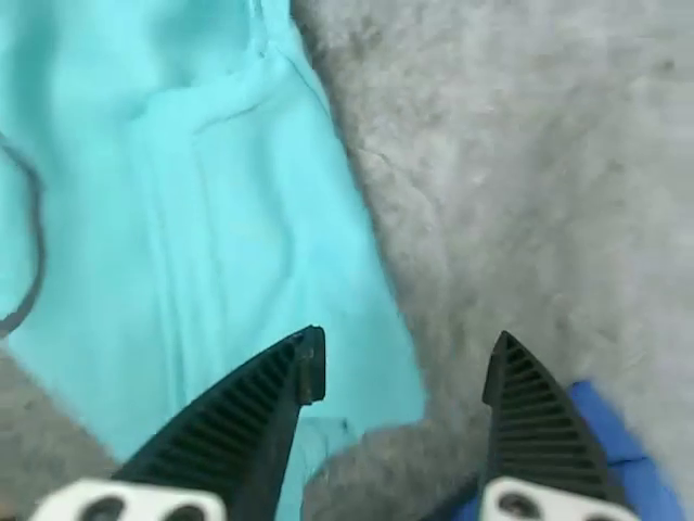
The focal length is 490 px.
Distance of the teal shirt near <164, 217> from the lens? Tell me briefly.
Depth: 174mm.
Depth-wise, the surface at <550, 304> or the surface at <304, 201>: which comes first? Tell me briefly.
Going with the surface at <304, 201>.
What's the distance from my viewpoint to the surface at <67, 306>? Tell me briefly.
That's 177mm.
What's the distance from my viewpoint to the surface at <499, 156>? Tell me briefly.
Around 192mm.
what is distance of the surface at <90, 442> to the camera
Tell me briefly.
Maybe 195mm.
Does the surface at <450, 299> fall at a range of less than 500mm from the camera?
Yes
What's the camera's distance to the surface at <188, 282>? Tell me briefly.
Roughly 183mm from the viewpoint.
